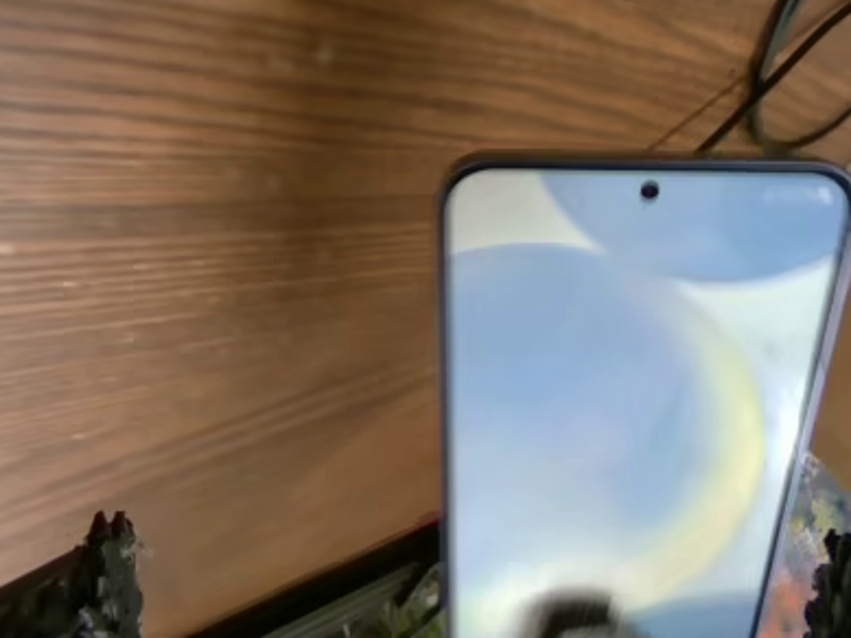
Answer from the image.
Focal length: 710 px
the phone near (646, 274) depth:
13.0 centimeters
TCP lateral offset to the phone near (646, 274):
right: 3.0 centimeters
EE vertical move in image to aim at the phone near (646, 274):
up
